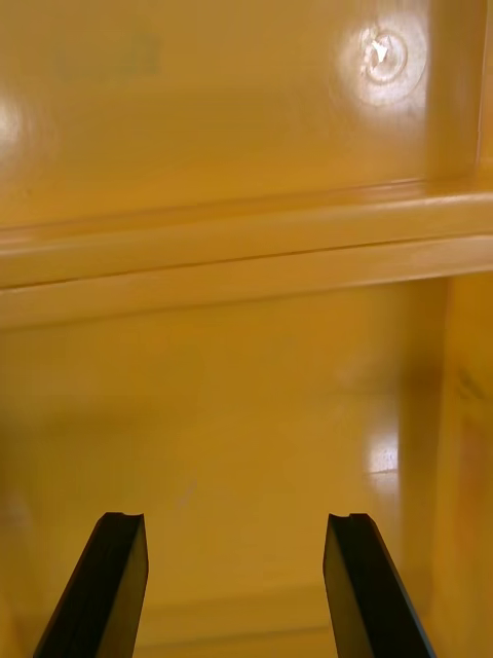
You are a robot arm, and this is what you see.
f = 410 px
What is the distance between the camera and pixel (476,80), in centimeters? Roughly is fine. 19 cm
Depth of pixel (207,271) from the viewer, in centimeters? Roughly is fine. 15 cm
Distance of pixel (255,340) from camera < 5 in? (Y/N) N
